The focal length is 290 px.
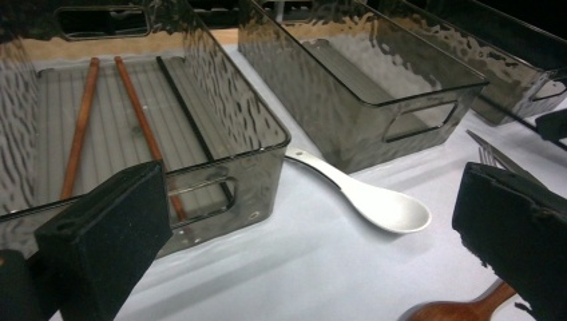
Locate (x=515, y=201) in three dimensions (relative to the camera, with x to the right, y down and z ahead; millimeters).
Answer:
(53, 9, 65)

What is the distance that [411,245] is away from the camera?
8.64 inches

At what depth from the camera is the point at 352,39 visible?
1.350 ft

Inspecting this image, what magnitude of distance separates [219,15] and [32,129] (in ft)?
0.865

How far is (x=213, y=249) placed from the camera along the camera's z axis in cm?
19.4

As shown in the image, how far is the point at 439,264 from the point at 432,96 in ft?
0.425

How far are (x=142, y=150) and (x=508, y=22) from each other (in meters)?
0.539

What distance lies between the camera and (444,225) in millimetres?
238

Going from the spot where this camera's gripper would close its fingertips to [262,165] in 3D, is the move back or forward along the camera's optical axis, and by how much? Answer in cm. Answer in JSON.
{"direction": "forward", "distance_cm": 5.3}

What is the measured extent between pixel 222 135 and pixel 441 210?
0.675ft

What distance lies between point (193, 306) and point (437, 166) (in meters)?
0.252

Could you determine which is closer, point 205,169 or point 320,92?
point 205,169

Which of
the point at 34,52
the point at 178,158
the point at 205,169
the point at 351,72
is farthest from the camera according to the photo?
the point at 351,72

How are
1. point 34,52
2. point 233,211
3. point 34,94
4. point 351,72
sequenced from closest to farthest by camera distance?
point 233,211 < point 34,94 < point 34,52 < point 351,72

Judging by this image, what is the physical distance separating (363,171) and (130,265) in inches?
8.96

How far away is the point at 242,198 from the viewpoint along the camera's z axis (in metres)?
0.181

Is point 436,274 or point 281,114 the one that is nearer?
point 436,274

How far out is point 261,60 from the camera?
1.121 feet

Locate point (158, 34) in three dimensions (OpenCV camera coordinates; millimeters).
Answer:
(-144, -146, 333)

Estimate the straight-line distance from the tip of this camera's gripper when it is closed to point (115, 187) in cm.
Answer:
6.7

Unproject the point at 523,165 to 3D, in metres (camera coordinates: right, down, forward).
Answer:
(0.260, 0.004, 0.311)

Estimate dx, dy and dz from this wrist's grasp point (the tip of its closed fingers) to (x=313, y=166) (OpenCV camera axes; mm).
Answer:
(16, -3, 132)

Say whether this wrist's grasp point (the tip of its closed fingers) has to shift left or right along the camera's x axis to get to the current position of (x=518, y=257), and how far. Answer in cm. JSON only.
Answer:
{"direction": "right", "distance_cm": 4.4}

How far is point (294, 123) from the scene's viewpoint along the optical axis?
0.301 m

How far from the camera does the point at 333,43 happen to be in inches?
17.60

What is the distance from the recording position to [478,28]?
18.80 inches
